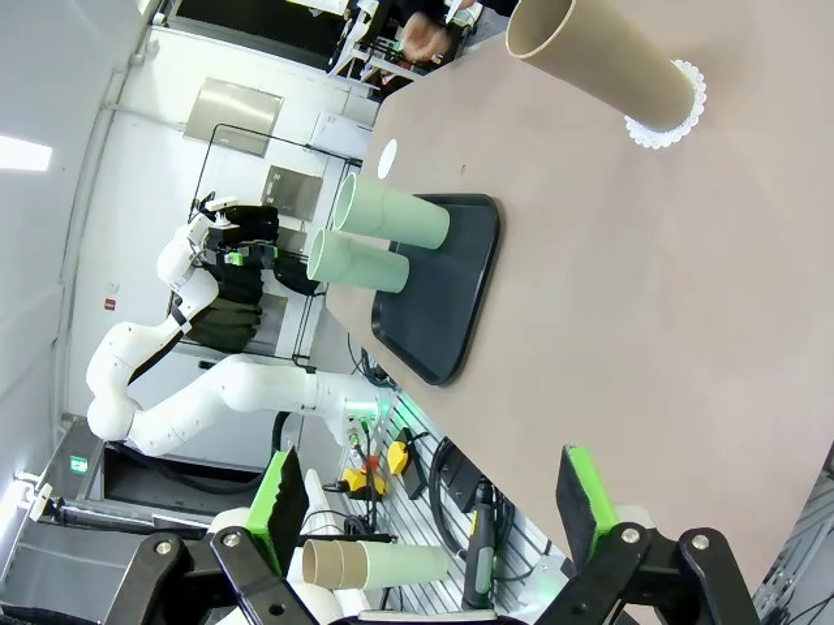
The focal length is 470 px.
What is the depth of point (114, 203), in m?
3.627
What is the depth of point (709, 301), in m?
0.309
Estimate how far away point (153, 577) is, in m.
0.075
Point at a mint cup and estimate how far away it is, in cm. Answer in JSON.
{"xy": [372, 208], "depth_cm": 62.9}
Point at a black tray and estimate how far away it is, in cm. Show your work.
Position in the image: (424, 322)
Opposite edges: (408, 365), (460, 194)
Apparent span = √((460 − 408)² + (365 − 194)²) = 179 px
Real span ≈ 26.5 cm
Depth = focal length × real span / apparent span = 470 × 26.5 / 179 = 69.6 cm
